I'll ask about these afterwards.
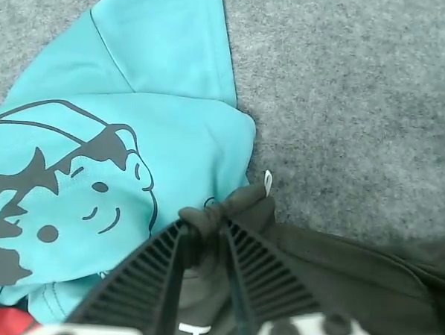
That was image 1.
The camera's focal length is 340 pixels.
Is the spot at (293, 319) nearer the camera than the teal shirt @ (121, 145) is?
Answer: yes
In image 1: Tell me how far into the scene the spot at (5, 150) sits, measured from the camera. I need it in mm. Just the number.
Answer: 210
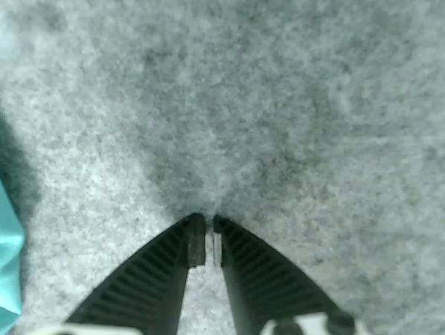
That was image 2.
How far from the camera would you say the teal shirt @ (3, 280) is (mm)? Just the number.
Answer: 131
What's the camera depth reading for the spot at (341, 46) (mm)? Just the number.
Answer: 120
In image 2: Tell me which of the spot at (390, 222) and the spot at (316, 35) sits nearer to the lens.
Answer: spot at (316, 35)
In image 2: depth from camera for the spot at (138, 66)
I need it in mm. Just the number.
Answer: 122
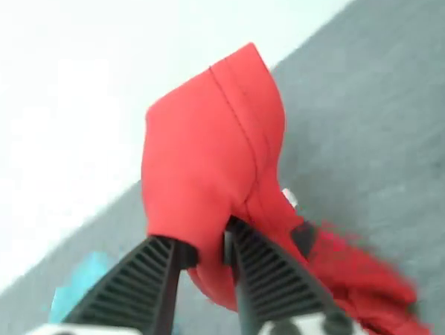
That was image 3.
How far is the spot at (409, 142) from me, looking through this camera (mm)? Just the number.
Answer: 345
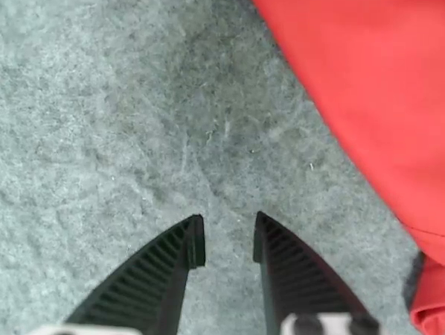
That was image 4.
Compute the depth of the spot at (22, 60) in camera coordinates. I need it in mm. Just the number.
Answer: 154
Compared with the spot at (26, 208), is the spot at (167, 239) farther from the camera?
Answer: no
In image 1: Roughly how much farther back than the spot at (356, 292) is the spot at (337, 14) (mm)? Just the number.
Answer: 48
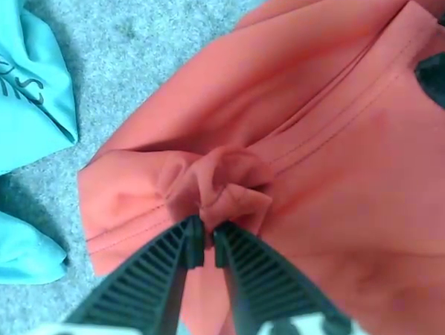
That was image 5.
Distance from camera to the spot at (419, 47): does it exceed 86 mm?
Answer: yes
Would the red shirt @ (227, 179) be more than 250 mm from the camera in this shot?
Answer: no
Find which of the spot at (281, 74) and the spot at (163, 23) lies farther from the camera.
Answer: spot at (163, 23)
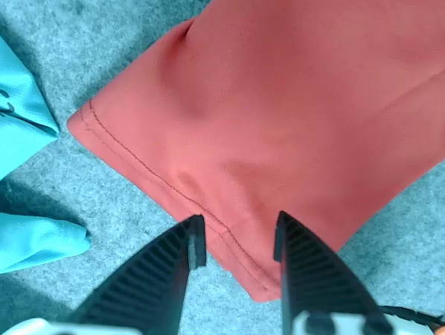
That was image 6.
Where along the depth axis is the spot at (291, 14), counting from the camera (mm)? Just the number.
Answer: 160
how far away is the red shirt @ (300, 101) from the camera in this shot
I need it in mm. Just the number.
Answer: 180
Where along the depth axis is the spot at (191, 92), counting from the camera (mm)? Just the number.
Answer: 169
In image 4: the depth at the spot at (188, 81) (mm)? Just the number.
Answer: 155
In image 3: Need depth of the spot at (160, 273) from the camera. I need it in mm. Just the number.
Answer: 100
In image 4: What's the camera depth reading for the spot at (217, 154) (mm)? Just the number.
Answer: 165
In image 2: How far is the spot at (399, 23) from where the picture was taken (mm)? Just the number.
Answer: 118
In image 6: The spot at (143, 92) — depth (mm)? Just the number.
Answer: 164
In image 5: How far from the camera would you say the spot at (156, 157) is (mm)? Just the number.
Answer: 146
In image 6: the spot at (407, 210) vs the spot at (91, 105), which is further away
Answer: spot at (407, 210)
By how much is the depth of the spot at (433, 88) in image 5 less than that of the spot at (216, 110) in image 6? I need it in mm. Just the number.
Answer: 38
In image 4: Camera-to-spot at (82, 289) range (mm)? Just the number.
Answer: 189
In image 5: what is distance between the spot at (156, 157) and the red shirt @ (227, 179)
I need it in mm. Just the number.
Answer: 33
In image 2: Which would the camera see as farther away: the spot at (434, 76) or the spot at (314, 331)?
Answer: spot at (434, 76)
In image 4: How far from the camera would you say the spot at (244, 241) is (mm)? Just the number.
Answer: 178
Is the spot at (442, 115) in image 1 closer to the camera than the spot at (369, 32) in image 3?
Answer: yes
